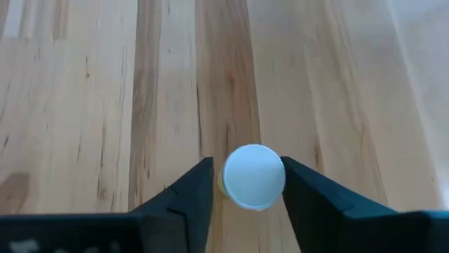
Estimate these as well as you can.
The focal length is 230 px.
* **the yellow-green bottle at pixel (x=252, y=176) width, estimated:** 3 centimetres
